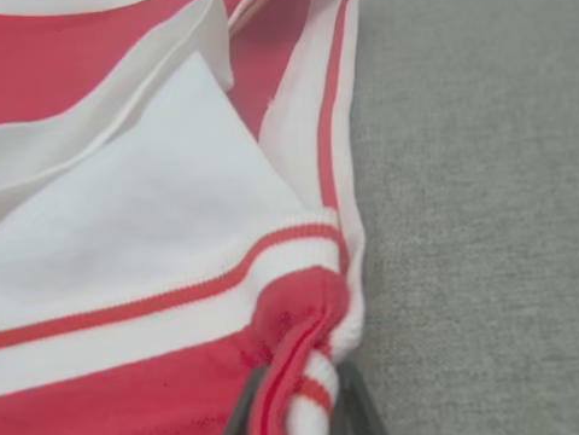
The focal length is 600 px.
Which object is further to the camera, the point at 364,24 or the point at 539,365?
the point at 364,24

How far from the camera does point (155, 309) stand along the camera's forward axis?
0.112 m

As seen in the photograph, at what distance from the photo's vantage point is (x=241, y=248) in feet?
0.376

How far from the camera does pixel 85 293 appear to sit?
4.62 inches

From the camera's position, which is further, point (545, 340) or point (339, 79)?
point (339, 79)

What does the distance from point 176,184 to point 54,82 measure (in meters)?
0.102

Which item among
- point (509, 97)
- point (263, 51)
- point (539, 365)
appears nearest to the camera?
point (539, 365)

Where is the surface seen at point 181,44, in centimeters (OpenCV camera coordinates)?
(-2.7, -4.3, 16.0)

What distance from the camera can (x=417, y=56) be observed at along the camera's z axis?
0.171 m

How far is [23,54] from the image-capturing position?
22.6 cm

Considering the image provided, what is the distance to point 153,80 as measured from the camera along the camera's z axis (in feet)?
0.501

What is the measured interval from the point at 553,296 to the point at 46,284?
96 millimetres

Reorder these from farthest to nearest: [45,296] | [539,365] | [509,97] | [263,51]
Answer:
[263,51] → [509,97] → [45,296] → [539,365]

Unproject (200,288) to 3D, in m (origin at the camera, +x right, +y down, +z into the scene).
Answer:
(-0.017, 0.013, 0.112)

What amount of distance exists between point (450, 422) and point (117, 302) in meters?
0.066

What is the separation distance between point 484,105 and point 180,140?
7.2 centimetres

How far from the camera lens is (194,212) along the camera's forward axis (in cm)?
12.1

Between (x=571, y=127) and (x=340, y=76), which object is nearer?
(x=571, y=127)

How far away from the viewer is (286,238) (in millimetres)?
107

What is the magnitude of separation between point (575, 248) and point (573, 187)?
0.053ft

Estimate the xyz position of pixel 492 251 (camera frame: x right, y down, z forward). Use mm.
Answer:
(39, 7, 114)

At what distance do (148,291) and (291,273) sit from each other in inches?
1.24

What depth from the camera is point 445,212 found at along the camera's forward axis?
12.5cm
